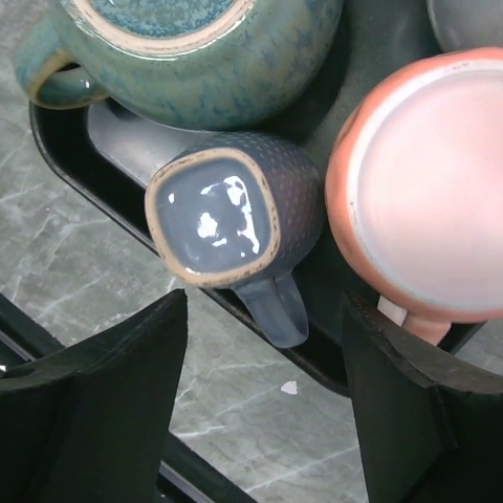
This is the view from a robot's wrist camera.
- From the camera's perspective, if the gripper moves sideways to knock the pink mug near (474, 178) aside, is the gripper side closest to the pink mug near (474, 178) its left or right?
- Right.
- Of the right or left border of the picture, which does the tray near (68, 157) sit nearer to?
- Left.
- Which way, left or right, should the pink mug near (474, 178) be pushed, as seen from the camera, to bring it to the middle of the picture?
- Left.
